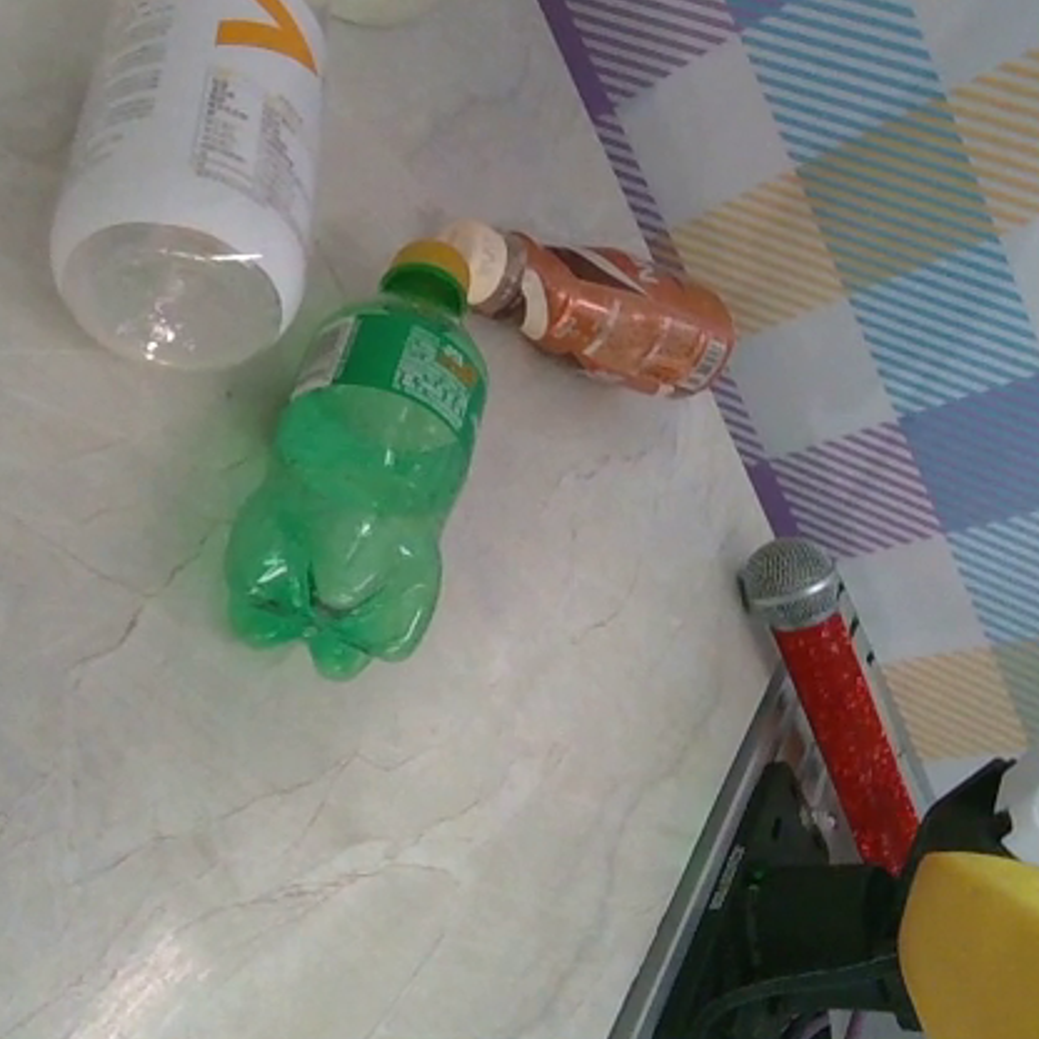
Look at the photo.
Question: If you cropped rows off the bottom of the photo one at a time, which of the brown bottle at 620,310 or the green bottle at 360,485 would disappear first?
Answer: the green bottle

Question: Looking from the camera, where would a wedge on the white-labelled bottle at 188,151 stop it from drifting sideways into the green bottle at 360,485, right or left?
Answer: right

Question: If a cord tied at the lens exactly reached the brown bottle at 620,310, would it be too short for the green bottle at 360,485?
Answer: no

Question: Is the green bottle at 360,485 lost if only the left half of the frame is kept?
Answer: no

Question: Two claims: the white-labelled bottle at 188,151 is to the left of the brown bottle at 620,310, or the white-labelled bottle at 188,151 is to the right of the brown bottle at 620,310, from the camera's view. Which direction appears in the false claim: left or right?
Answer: right

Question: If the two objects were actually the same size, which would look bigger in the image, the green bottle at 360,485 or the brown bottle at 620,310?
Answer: the green bottle

